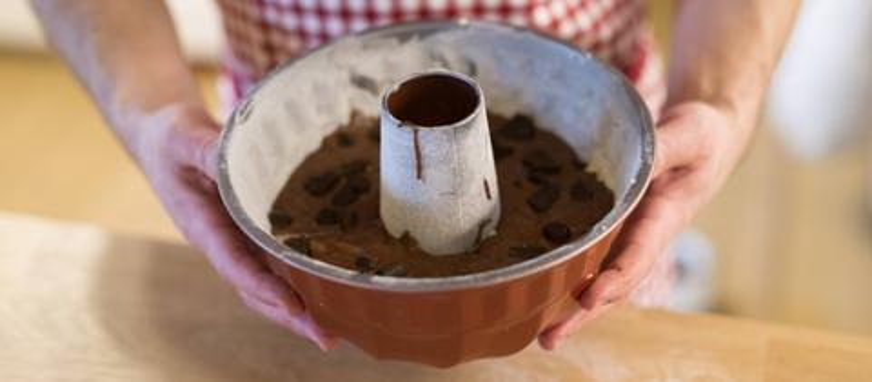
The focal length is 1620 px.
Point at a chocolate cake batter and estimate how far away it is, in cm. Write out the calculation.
Location: (364, 242)
Edges: (269, 217), (611, 195)
Apparent span = √((611 - 269)² + (217 - 195)²) = 343 px
Real span ≈ 19.5 cm
Depth = focal length · real span / apparent span = 1620 · 19.5 / 343 = 92.1 cm
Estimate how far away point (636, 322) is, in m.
0.981
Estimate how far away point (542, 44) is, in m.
0.956
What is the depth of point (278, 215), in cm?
91.7
